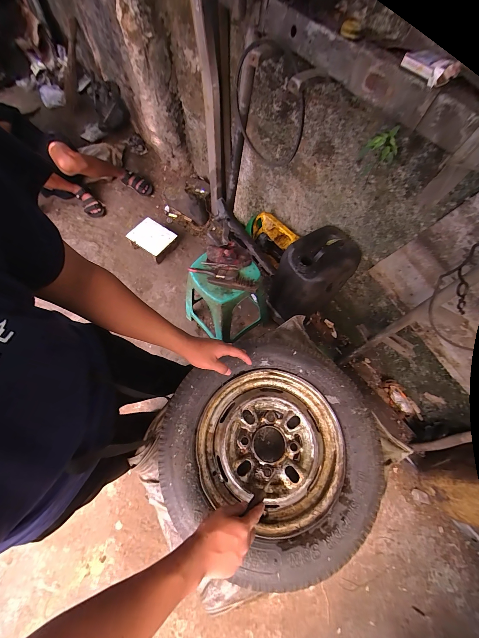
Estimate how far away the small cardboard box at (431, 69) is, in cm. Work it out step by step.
Edges: (402, 58), (456, 76)
Real size ≈ 10.7 cm
Size in the image = √((456 − 402)² + (76 − 58)²) = 57 px
Focal length ≈ 250 px
Distance from the camera = focal length × real size / size in the image = 250 × 10.7 / 57 = 46.9 cm
